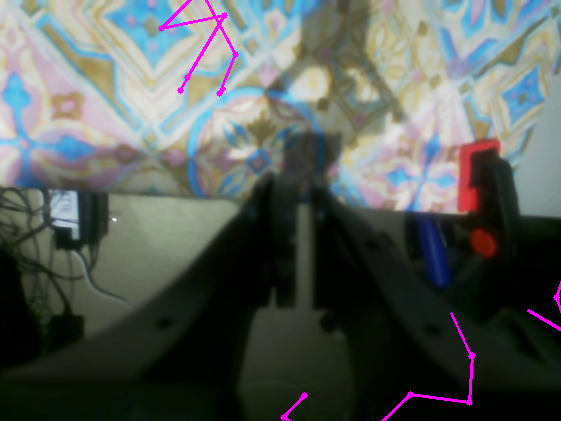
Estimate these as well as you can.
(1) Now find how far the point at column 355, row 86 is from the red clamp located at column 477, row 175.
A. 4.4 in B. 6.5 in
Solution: A.
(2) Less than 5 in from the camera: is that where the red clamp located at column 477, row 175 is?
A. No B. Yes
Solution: A.
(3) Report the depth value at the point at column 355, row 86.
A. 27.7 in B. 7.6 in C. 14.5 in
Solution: B.
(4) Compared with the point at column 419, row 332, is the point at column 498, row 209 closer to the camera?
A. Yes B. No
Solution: B.
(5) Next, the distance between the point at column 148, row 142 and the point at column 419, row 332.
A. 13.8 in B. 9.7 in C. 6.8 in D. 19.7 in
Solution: C.
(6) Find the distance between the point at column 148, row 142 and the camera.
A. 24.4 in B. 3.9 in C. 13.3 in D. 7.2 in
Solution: D.
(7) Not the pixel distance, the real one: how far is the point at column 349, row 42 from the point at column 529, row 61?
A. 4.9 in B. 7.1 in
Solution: A.
